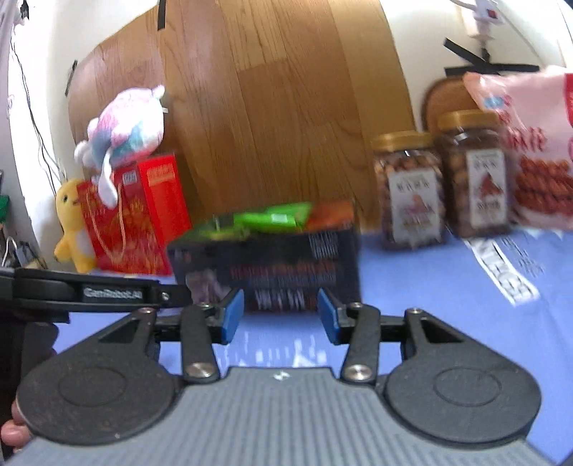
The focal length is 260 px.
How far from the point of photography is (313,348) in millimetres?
194

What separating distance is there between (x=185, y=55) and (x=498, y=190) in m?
0.546

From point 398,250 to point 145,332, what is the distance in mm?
321

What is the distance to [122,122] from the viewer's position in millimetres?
333

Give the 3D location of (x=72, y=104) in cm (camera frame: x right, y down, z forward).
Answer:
(-54.5, -33.2, 48.7)

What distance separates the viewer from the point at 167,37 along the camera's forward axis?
38.3 cm

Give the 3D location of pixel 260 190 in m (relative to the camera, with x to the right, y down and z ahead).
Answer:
(-0.031, -0.069, 0.459)

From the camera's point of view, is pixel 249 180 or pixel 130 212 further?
pixel 249 180

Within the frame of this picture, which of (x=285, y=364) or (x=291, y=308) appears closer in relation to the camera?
(x=285, y=364)

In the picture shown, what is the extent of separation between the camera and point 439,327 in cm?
7.2

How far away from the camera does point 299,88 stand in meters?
0.374

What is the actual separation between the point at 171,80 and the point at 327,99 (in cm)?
29.4

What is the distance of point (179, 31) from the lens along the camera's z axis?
0.375m

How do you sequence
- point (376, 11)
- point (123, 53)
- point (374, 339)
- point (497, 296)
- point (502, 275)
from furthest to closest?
point (123, 53) → point (376, 11) → point (502, 275) → point (497, 296) → point (374, 339)

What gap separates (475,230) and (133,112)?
1.716 feet

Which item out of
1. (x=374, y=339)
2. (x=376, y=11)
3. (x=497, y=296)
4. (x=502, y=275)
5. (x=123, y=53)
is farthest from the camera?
(x=123, y=53)

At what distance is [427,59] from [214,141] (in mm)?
392

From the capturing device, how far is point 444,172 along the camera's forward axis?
11.78 inches

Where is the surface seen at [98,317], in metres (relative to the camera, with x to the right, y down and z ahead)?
(-0.253, 0.122, 0.298)

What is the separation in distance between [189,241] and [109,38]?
568 millimetres

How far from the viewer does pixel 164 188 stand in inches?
16.20

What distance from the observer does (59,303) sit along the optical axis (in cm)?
14.0

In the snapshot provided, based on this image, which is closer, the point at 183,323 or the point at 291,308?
the point at 183,323
